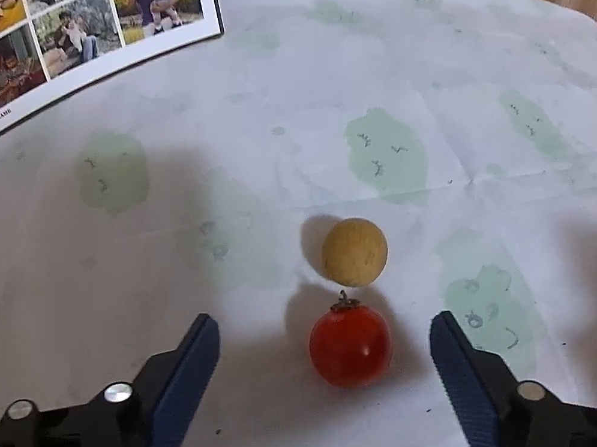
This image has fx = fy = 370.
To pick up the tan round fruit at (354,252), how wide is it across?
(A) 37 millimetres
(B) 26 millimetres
(B)
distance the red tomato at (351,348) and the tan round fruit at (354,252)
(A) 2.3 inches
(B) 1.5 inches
(B)
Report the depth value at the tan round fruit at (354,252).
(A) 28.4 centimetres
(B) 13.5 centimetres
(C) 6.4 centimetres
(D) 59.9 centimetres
(B)
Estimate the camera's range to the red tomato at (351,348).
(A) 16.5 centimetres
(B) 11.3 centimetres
(B)
